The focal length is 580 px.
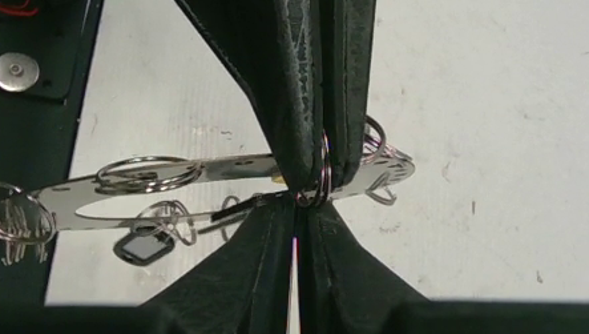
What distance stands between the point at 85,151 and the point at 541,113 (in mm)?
443

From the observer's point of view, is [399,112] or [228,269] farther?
[399,112]

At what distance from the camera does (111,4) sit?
0.45 m

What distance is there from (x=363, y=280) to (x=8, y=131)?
1.223 feet

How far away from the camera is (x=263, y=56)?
125 millimetres

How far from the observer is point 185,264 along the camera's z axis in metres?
0.42

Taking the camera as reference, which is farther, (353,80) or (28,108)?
(28,108)

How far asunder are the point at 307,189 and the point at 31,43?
36.0 cm

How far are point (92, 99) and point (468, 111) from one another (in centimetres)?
34.2

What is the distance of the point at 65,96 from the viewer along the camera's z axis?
16.33 inches

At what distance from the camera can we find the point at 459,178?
53.0 centimetres

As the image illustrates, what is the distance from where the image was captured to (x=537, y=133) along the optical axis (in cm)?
58.0

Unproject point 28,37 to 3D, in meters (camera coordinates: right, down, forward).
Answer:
(-0.191, -0.093, 0.413)

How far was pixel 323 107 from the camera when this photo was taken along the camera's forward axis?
118mm

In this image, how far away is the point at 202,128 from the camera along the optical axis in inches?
17.77

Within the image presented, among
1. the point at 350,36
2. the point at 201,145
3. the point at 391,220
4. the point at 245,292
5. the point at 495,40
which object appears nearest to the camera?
the point at 245,292

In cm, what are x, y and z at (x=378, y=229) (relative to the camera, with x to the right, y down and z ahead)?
(7.0, 5.2, 48.7)
